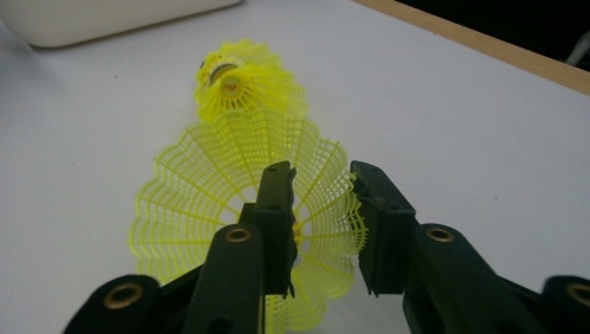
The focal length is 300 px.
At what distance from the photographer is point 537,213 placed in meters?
0.172

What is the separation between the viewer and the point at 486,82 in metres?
0.262

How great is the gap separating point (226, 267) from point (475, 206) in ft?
0.543

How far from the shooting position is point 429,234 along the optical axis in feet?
0.232

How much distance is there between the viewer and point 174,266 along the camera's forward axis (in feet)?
0.439

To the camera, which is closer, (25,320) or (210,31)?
(25,320)

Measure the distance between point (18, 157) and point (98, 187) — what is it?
0.064 metres

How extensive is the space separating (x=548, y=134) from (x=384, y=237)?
0.221 metres

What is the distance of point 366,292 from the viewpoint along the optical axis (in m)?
0.133

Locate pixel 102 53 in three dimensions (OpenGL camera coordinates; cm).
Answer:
(-17.8, 10.6, -27.8)

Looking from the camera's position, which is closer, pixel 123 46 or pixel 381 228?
pixel 381 228

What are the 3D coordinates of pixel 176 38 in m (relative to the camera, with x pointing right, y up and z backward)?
(-0.118, 0.130, -0.302)

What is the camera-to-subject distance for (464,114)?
0.232m

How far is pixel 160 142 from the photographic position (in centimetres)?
20.3

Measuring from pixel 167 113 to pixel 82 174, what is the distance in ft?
0.230

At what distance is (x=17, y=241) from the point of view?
154 millimetres

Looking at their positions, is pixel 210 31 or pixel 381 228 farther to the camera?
pixel 210 31

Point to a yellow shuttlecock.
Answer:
(194, 217)
